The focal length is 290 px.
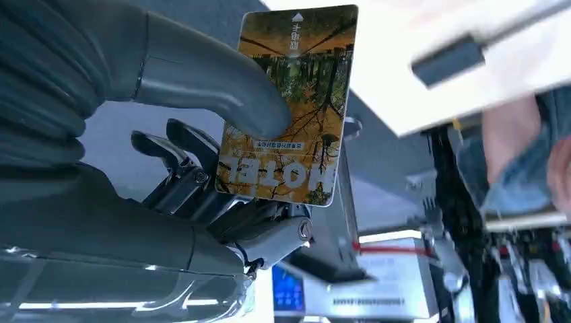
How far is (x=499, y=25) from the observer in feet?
0.980

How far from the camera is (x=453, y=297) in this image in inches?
56.52

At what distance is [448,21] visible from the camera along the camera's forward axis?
293 mm

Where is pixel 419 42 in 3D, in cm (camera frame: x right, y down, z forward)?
(14.6, -13.4, 31.8)

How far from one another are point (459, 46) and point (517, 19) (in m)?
0.054

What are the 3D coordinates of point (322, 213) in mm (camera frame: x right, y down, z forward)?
(159, 220, 1280)

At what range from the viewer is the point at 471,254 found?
5.284 feet

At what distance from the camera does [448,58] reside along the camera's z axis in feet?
1.073

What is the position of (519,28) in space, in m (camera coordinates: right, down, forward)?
(0.244, -0.141, 0.302)

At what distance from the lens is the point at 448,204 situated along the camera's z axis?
1780 millimetres

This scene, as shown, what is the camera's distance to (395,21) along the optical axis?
29.3cm

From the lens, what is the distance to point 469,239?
65.55 inches

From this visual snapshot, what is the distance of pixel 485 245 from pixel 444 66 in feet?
5.676

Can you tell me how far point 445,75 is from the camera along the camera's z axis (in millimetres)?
352
